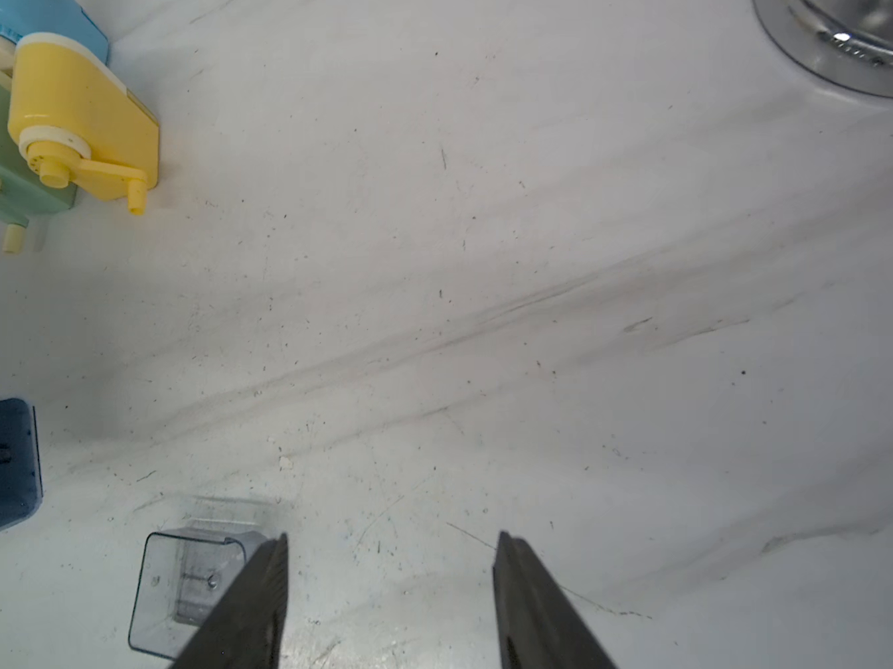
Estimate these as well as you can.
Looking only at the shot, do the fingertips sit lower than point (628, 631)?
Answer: no
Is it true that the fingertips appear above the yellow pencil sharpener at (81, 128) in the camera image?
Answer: no
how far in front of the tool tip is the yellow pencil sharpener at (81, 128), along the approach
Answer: 0.222 m
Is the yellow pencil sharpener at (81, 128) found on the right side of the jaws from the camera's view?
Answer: no
